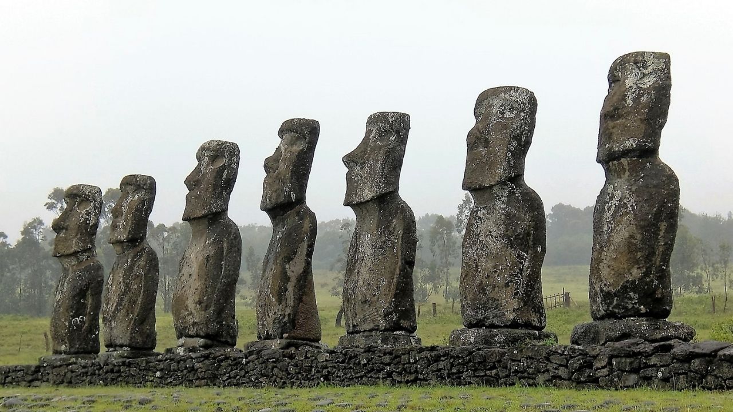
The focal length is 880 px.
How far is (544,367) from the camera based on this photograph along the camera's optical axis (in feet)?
35.9

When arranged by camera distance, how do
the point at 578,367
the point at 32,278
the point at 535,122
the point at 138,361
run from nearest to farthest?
the point at 578,367 → the point at 535,122 → the point at 138,361 → the point at 32,278

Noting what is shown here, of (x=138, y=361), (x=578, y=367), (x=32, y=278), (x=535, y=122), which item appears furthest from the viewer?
(x=32, y=278)

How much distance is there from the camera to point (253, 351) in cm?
1401

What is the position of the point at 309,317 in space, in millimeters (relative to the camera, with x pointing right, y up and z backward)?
(-934, -1826, -14484)

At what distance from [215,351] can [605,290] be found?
6.60m

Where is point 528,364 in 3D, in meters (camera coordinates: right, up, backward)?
(2.04, -1.99, -11.10)

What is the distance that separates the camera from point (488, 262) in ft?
40.4

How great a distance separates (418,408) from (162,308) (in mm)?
58699

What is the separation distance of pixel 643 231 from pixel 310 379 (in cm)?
527

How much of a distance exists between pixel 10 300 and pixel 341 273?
24626mm

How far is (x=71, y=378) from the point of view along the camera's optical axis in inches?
653

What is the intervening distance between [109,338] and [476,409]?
973 cm

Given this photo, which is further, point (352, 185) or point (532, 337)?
point (352, 185)

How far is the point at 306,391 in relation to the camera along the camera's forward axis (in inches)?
489

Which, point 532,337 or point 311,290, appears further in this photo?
point 311,290

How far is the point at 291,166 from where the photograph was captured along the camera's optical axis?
15039mm

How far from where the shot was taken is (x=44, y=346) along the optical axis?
31625mm

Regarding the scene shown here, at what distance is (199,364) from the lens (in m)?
14.6

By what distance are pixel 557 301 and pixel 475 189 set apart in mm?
37897

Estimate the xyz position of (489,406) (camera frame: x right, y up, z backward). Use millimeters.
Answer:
(1337, -2174, -9570)

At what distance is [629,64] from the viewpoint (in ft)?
38.6
